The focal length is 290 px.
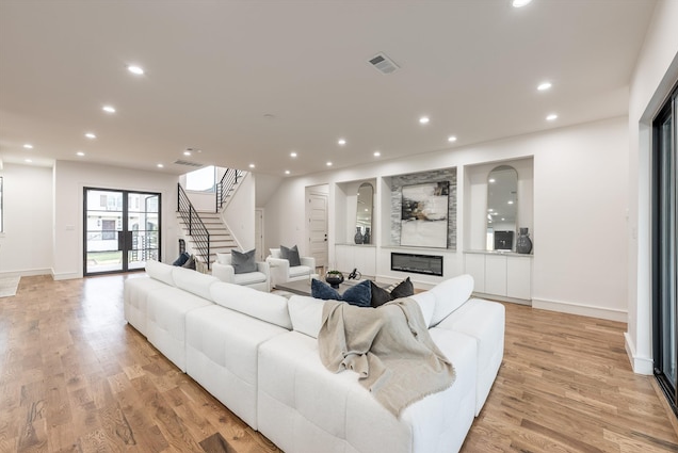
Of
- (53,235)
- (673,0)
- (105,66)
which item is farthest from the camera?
(53,235)

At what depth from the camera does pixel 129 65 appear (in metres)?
2.74

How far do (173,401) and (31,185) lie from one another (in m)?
8.50

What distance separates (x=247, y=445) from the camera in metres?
1.75

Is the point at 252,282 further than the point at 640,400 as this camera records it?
Yes

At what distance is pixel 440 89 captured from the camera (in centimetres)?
320

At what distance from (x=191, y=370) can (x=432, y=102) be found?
12.3ft

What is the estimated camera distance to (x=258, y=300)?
2205 mm

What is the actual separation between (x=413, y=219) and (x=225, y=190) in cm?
664

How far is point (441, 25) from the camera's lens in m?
2.18

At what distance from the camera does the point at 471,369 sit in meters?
1.76

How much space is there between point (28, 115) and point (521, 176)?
7.60m

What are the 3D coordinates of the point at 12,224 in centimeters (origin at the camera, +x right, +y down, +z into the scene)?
(-783, -5, 700)

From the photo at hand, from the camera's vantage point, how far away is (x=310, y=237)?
8562 millimetres

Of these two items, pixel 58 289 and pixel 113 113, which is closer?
pixel 113 113

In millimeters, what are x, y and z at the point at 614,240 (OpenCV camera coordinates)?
(3832, 194, 4059)

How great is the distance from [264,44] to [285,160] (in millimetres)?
4324

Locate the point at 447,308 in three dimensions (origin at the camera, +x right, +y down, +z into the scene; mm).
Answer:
(844, 641, 2277)

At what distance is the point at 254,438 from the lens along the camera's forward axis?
180cm

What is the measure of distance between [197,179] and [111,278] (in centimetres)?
460

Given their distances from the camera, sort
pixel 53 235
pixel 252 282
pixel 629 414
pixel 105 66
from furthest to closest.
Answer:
1. pixel 53 235
2. pixel 252 282
3. pixel 105 66
4. pixel 629 414

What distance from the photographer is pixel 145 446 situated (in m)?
1.73

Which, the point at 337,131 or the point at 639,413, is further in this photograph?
the point at 337,131
